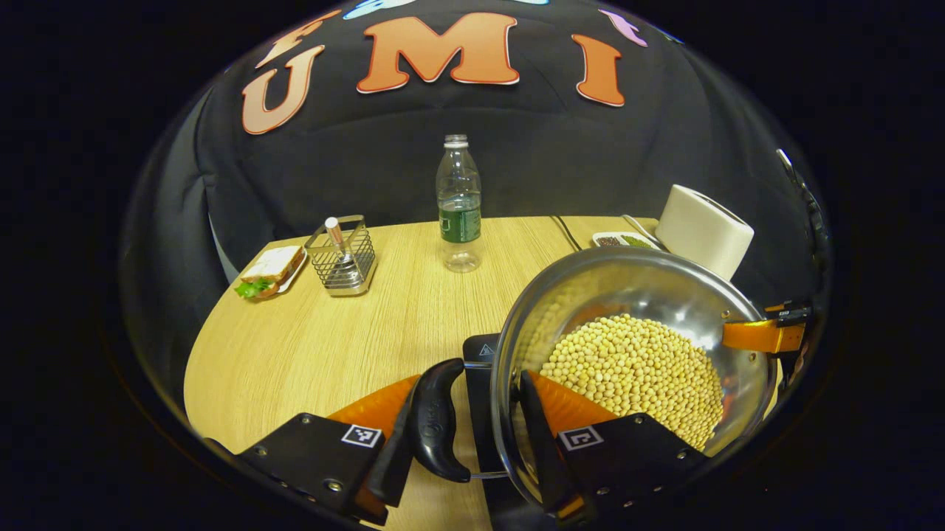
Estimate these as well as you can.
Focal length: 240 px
To tow the sandwich closer to the centre of the photo, which side of it should the rope be tied to, left or right? right
After rotating the image 180 degrees, would the black side handle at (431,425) be shown lower than the bottle at (458,174)? no
The gripper is over the bottle at (458,174) and must go to the sandwich. Which way across the image should it move, right or left? left
